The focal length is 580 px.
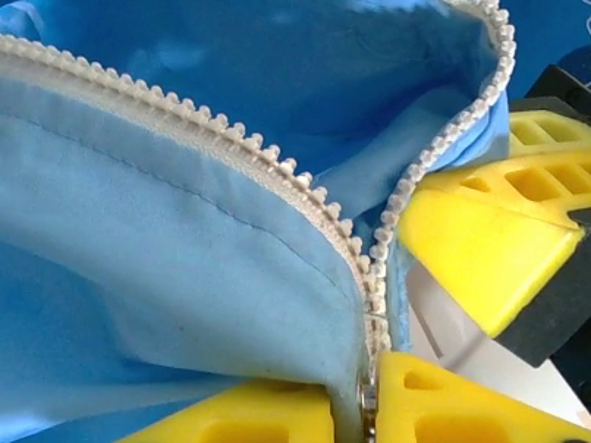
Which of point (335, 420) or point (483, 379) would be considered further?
point (483, 379)

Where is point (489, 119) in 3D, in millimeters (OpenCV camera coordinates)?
(39, -21, 113)

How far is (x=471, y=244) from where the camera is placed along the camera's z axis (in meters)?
0.120

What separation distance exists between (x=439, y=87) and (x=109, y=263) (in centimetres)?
7.9

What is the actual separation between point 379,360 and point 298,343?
1.4 cm

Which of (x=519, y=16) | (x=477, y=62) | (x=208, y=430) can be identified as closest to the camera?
(x=208, y=430)

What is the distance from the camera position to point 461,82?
12.1cm

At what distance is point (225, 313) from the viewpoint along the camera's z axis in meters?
0.085

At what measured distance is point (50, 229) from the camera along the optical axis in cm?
9.0

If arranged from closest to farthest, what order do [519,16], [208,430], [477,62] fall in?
1. [208,430]
2. [477,62]
3. [519,16]

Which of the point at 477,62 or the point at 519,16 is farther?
the point at 519,16

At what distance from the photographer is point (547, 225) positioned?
114 millimetres

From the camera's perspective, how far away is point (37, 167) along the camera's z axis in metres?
0.089

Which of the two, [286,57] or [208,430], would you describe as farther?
[286,57]

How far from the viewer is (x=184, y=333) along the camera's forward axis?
0.299 feet

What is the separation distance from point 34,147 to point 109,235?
0.018 metres

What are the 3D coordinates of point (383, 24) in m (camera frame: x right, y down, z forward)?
(0.018, -0.041, 0.117)

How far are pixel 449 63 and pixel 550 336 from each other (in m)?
0.073

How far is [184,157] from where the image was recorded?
85 millimetres

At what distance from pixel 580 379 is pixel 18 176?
0.153 m

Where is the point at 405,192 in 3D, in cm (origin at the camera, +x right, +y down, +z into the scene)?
(2.2, -0.6, 11.2)

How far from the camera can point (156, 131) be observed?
0.278ft
